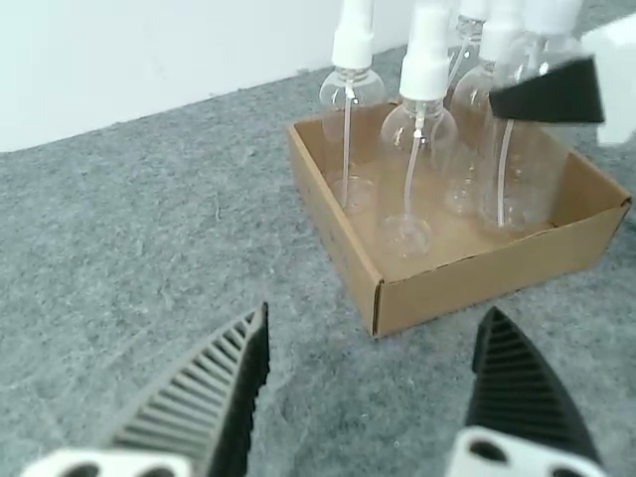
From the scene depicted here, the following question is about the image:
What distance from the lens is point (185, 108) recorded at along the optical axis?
40.1cm

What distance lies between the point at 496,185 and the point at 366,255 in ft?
0.310

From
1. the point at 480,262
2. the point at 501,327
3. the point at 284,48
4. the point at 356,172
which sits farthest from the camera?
the point at 284,48

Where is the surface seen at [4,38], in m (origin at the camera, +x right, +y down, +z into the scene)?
(-0.238, -0.155, 0.339)

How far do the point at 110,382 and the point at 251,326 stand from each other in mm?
157

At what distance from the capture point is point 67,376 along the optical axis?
23.5 cm

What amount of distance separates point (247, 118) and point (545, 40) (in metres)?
0.242

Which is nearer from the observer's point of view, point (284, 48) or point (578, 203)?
point (578, 203)

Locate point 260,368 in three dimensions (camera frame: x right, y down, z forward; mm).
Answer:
(-14, 32, 113)

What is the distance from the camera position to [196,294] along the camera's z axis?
0.261m

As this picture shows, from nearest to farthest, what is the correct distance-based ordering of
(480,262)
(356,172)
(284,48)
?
1. (480,262)
2. (356,172)
3. (284,48)

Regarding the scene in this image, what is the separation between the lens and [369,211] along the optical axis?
29.0cm

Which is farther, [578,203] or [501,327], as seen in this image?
[578,203]

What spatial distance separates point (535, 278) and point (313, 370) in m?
0.127

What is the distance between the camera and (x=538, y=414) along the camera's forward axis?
0.084m

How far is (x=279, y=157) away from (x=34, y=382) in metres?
0.209

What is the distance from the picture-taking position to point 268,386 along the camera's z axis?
0.223m

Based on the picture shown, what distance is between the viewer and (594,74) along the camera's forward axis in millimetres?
150

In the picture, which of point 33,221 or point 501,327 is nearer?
point 501,327

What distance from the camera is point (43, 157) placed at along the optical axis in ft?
1.214

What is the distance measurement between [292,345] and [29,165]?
0.919ft

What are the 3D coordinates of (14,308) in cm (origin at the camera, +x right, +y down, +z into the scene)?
(-17.9, 4.0, 26.6)

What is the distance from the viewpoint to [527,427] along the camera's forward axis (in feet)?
0.267
